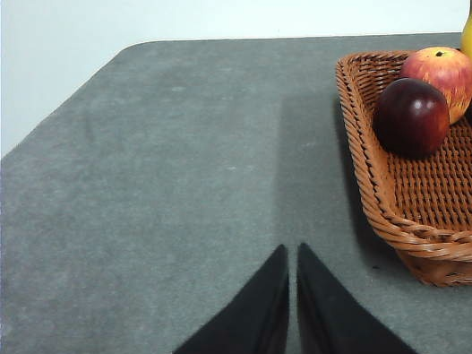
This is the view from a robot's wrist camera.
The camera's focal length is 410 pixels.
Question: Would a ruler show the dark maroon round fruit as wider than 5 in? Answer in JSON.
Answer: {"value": false}

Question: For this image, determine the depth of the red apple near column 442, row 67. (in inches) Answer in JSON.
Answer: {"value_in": 14.2}

